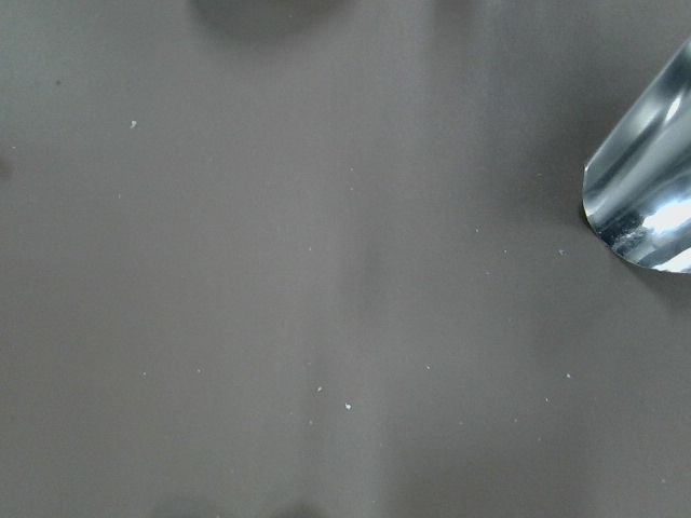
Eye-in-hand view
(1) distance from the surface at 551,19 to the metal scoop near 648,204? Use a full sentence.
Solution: The actual distance between the surface at 551,19 and the metal scoop near 648,204 is close to 4.6 inches.
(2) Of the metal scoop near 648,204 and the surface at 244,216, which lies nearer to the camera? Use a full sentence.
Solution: Of the metal scoop near 648,204 and the surface at 244,216, the camera is closer to the metal scoop near 648,204.
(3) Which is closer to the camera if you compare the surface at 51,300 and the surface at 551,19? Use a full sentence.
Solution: Of the surface at 51,300 and the surface at 551,19, the shallower in depth is the surface at 551,19.
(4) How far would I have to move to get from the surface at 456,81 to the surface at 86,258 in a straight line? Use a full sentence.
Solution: The direct distance between the surface at 456,81 and the surface at 86,258 works out to 11.0 inches.
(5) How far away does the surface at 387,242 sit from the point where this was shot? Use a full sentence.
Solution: Measured from the camera, the surface at 387,242 is 11.5 inches away.
